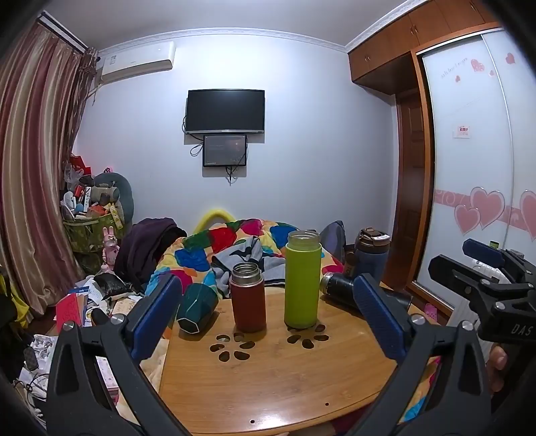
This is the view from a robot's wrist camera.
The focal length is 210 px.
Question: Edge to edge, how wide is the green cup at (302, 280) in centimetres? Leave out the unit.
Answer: 6.0

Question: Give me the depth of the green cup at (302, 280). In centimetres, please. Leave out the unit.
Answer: 32.9

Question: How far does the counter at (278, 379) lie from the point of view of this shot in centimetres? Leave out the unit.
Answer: 23.3

